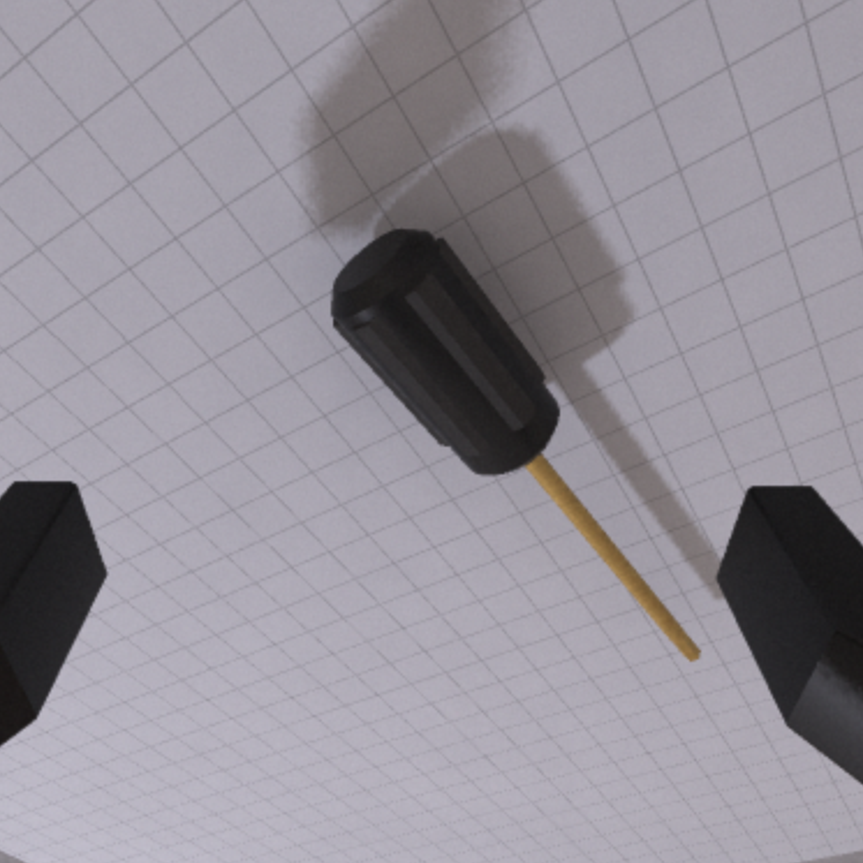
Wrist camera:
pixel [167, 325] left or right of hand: Left.
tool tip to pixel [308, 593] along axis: 5cm.
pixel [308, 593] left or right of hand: Left.
